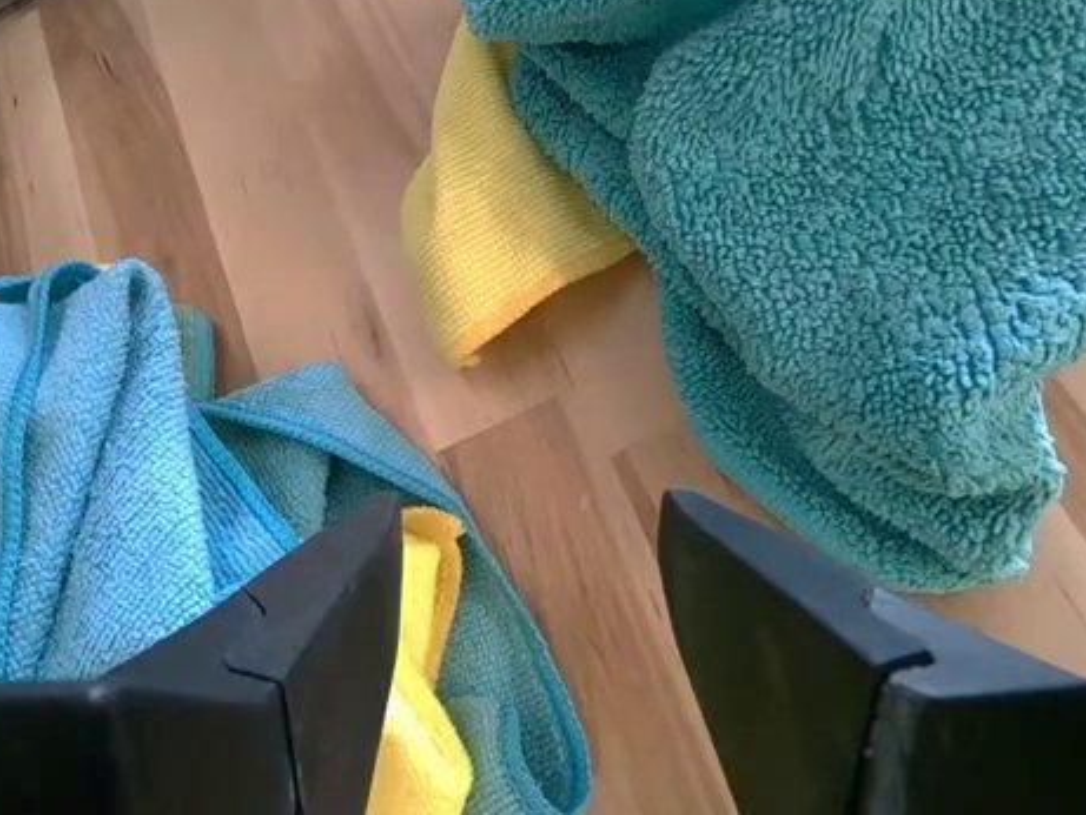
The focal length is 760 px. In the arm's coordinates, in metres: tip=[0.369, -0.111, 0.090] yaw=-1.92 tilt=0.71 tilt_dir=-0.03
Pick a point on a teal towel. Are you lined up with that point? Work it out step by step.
Teal towel: pixel (879, 227)
Spot straight below the gripper: (611, 573)
Error right in the image ≈ 0.065 m
Error up in the image ≈ 0.065 m
Image right, in the arm's axes = (cos(yaw), sin(yaw)) = (cos(-1.92), sin(-1.92)) = (-0.342, -0.940)
Image up, in the arm's axes = (-sin(yaw), cos(yaw)) = (0.940, -0.342)
Move = error right · image right + error up · image up = 0.065 · (-0.342, -0.940) + 0.065 · (0.940, -0.342) = (0.039, -0.083) m
Goal = tip + move = (0.369, -0.111) + (0.039, -0.083) = (0.408, -0.194) m
Distance to move = √(0.039² + (-0.083)²) = 0.092 m
Lined up (within 0.02 m)? 0.092 ≥ 0.02, so no
